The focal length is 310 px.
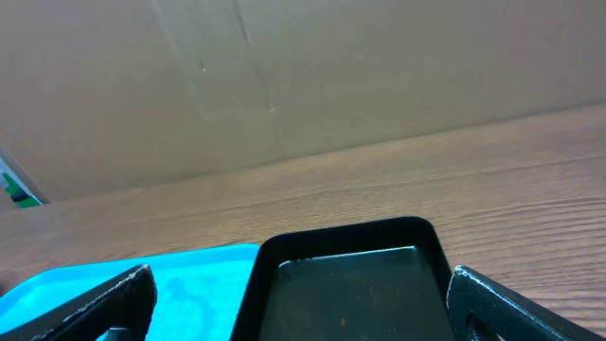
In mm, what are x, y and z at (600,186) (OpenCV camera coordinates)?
(346, 20, 351)

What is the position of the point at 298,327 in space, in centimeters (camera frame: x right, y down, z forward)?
(-0.1, 14.8, 28.7)

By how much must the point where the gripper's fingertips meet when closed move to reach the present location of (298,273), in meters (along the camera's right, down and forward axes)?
(-0.002, 0.084, 0.254)

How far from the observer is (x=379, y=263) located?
1.081 feet

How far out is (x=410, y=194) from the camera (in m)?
0.43

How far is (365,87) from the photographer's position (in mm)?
571

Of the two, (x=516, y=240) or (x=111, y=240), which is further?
(x=111, y=240)

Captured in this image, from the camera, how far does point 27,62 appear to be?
640 millimetres

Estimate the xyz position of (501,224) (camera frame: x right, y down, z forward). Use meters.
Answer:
(0.224, 0.061, 0.340)

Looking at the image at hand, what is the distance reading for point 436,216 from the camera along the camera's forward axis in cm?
37.9

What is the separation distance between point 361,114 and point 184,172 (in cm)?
43.2

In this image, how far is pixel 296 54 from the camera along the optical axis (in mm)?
555

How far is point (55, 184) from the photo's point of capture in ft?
2.69

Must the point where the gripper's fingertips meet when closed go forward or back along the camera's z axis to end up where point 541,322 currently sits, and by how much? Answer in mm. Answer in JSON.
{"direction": "back", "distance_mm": 34}

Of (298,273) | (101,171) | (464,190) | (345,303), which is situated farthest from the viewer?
(101,171)

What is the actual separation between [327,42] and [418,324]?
455 mm

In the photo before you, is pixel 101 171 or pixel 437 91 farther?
pixel 101 171

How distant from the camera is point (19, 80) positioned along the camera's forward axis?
0.67 m

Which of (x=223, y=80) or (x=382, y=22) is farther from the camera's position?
(x=223, y=80)

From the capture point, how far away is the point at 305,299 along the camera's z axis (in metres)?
0.31

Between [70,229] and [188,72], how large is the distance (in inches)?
16.38

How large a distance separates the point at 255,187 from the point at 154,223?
19.5 centimetres

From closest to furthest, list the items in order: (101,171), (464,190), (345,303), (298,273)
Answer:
(345,303) < (298,273) < (464,190) < (101,171)

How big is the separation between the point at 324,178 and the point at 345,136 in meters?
0.12

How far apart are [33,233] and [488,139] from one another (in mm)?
939

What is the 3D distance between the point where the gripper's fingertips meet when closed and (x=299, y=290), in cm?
25.0

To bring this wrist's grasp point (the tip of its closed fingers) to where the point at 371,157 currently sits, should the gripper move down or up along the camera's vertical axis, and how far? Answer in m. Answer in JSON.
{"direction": "up", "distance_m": 0.056}
